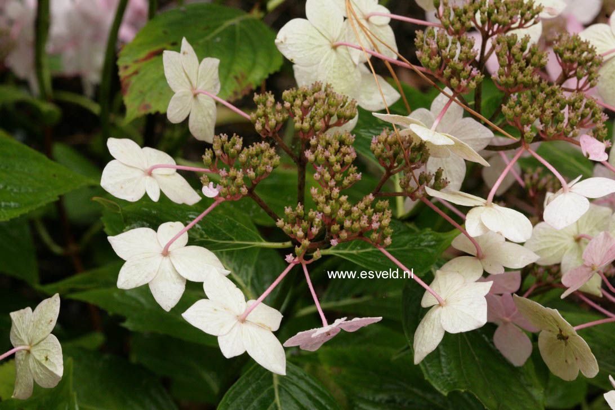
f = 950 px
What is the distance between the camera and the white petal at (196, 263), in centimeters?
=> About 28.4 centimeters.
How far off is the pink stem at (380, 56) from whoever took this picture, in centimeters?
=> 32.8 centimeters or so.
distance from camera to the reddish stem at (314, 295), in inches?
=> Approximately 10.8 inches.
